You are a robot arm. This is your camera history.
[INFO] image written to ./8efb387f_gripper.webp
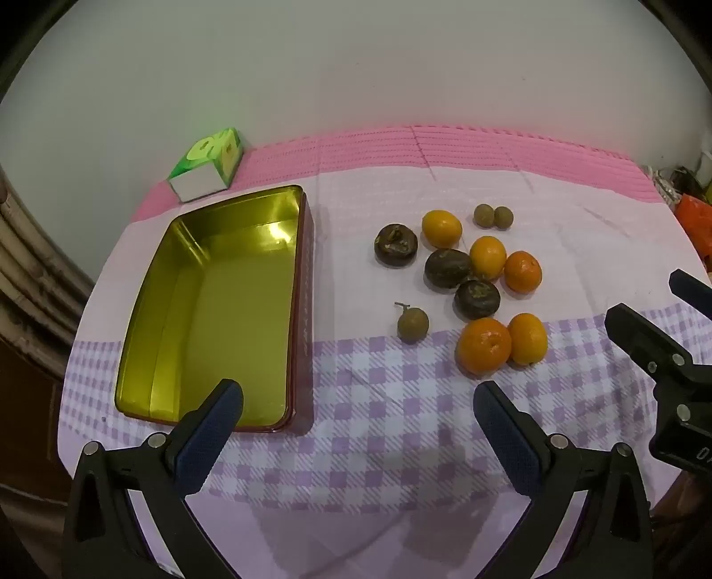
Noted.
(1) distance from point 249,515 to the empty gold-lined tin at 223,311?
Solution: roughly 190mm
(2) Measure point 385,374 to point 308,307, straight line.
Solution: Looks like 83mm.
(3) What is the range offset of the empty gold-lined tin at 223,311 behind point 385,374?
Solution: Approximately 47mm.
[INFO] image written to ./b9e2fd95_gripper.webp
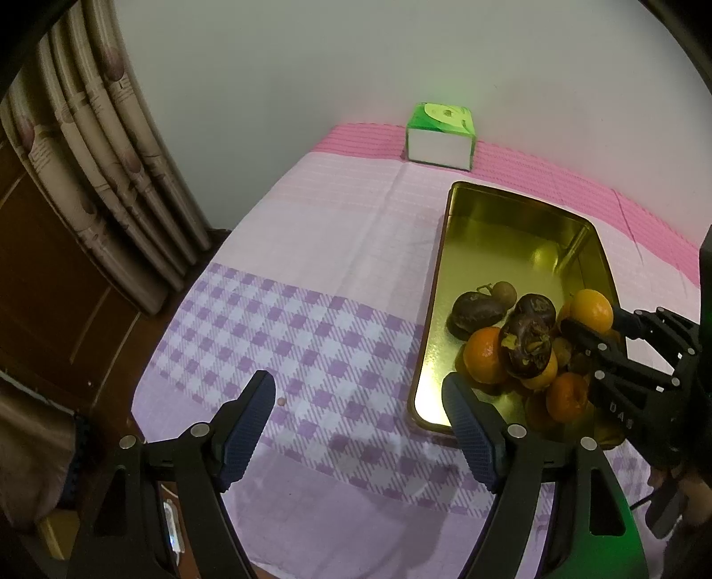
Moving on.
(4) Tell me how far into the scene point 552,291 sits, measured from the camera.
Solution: 225mm from the camera.
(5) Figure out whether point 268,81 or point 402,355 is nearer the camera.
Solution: Point 402,355 is the nearer one.
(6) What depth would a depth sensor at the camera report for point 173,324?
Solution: Somewhere near 242mm.
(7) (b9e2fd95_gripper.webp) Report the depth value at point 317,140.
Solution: About 523mm.
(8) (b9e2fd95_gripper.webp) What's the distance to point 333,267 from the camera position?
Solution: It's about 261mm away.
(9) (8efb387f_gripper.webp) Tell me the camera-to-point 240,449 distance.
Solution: I'd estimate 180mm.
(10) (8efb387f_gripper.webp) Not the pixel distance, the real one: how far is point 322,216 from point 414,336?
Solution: Close to 181mm.
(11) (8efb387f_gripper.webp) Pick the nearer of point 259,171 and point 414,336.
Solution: Point 414,336.
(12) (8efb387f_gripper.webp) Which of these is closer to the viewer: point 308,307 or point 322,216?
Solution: Looks like point 308,307.
